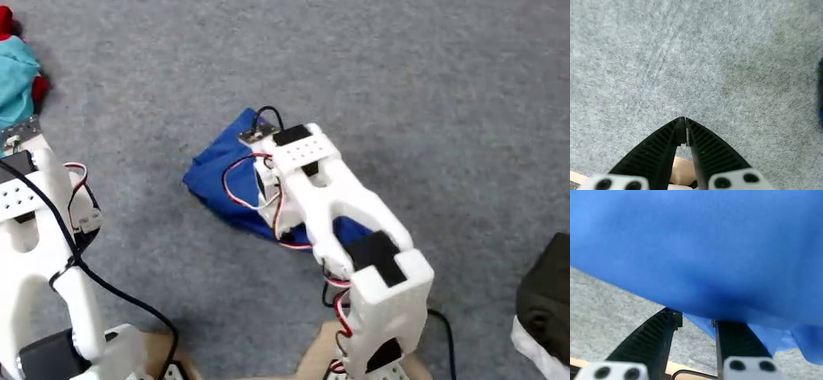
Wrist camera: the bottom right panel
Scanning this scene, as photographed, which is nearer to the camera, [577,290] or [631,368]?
[631,368]

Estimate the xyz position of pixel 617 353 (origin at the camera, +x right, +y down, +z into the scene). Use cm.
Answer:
(-3.5, 3.3, 8.3)

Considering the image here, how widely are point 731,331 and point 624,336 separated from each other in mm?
105

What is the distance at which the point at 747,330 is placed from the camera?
0.101 m

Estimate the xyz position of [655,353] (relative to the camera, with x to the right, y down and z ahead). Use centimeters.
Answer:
(-1.8, 3.4, 8.6)

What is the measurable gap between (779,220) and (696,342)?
0.121 meters

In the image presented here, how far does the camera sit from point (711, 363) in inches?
7.33

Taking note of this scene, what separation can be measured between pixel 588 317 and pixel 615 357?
8.5 cm

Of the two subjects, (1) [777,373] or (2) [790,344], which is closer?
(1) [777,373]

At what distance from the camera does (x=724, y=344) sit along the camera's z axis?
0.090 metres

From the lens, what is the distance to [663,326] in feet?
0.346

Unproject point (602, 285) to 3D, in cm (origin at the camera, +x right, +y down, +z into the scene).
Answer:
(-6.3, 0.2, 12.3)

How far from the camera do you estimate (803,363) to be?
0.177 meters

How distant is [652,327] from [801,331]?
0.349 ft

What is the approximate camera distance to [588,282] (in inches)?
4.80

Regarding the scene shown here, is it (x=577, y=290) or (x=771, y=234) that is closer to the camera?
(x=771, y=234)

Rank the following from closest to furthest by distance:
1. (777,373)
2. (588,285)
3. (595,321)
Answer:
(777,373) → (588,285) → (595,321)

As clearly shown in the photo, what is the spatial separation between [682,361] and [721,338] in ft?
0.366

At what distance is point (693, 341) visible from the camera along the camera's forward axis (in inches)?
6.39

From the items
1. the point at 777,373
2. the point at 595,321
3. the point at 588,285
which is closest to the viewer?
the point at 777,373

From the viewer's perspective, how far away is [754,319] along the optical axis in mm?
126

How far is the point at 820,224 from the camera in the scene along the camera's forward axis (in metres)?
0.085

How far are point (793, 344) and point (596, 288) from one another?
15.7 cm
